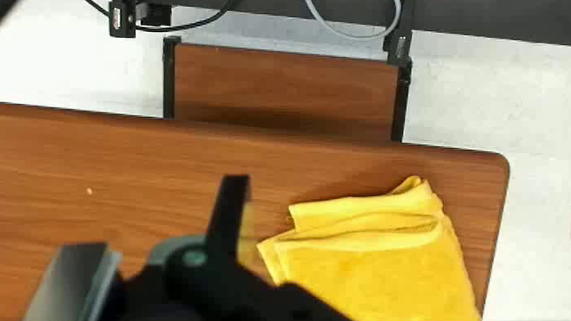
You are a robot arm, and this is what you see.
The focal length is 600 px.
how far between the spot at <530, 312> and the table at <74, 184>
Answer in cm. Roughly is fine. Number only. 110
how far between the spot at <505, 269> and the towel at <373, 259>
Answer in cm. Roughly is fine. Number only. 84
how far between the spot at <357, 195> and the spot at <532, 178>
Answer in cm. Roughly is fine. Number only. 80
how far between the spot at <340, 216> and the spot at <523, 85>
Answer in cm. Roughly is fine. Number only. 77
